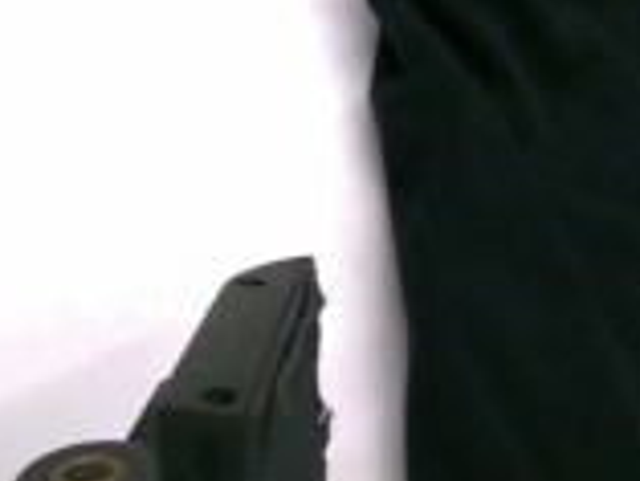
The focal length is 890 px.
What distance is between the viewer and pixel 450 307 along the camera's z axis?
19.7 cm

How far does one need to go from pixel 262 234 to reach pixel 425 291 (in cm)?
3.8

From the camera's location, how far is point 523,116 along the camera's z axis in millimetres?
236

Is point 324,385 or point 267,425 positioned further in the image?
point 324,385

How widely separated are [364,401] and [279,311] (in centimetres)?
8.8

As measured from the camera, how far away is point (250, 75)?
21.8cm

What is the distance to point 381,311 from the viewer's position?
19.3 cm

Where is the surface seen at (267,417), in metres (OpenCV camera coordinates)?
(-0.005, 0.016, 0.081)

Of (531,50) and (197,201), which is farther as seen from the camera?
(531,50)

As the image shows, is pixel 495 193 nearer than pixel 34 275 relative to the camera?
No

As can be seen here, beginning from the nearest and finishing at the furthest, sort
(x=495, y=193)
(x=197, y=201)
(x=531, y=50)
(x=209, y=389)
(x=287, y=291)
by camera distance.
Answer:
(x=209, y=389) → (x=287, y=291) → (x=197, y=201) → (x=495, y=193) → (x=531, y=50)

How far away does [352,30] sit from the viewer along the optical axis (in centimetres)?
23.8

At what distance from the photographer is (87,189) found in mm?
187

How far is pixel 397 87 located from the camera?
222mm

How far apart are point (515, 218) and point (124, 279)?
0.094 metres

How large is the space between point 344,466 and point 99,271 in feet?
0.200

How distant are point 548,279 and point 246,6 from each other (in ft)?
0.332

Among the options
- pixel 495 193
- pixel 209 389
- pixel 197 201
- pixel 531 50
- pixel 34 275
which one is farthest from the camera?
pixel 531 50

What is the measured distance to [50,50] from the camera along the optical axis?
0.203 metres

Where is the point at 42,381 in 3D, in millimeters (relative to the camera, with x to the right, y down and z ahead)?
(-49, 25, 162)

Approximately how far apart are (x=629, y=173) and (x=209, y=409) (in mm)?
194

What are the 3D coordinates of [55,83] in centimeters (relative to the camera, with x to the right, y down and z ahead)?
(-5.5, -3.3, 19.8)

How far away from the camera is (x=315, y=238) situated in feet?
0.650
